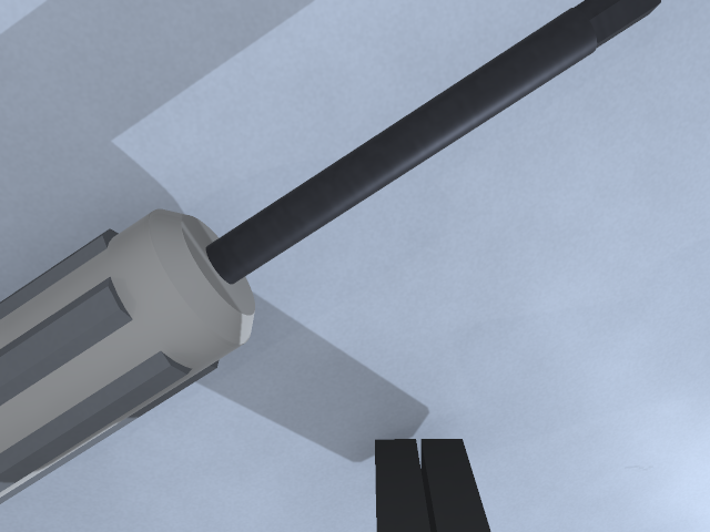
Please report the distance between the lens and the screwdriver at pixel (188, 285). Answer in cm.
The camera is 7.1 centimetres from the screwdriver at pixel (188, 285).
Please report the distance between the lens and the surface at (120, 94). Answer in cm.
The camera is 8.0 centimetres from the surface at (120, 94).
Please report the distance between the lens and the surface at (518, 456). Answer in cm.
The camera is 13.0 centimetres from the surface at (518, 456).
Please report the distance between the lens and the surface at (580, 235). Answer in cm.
The camera is 10.6 centimetres from the surface at (580, 235).
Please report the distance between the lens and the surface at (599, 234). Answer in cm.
The camera is 10.6 centimetres from the surface at (599, 234).
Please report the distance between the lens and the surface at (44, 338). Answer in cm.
The camera is 7.0 centimetres from the surface at (44, 338).
